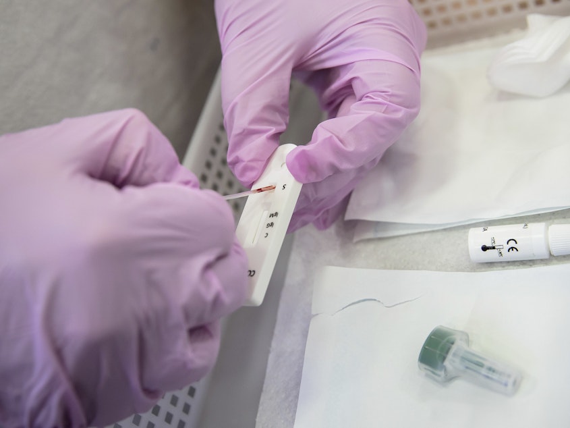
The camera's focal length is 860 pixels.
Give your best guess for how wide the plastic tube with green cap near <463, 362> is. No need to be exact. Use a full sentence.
To grasp the plastic tube with green cap near <463, 362>, the gripper must open about 2cm.
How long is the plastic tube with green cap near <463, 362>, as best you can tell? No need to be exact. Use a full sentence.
From one end to the other, the plastic tube with green cap near <463, 362> is roughly 4cm.
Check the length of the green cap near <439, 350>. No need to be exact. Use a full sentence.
The longest measurement of the green cap near <439, 350> is around 2cm.
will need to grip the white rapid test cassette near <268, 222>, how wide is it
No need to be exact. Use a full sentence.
From the image, the width of the white rapid test cassette near <268, 222> is estimated at 2cm.
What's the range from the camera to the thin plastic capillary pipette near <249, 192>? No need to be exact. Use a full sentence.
The range from the camera to the thin plastic capillary pipette near <249, 192> is 35cm.
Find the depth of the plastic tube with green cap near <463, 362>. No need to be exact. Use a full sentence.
The distance from the camera to the plastic tube with green cap near <463, 362> is 33cm.
